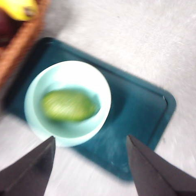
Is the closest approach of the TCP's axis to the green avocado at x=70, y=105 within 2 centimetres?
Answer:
no
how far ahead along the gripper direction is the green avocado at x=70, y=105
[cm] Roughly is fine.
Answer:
14 centimetres ahead.
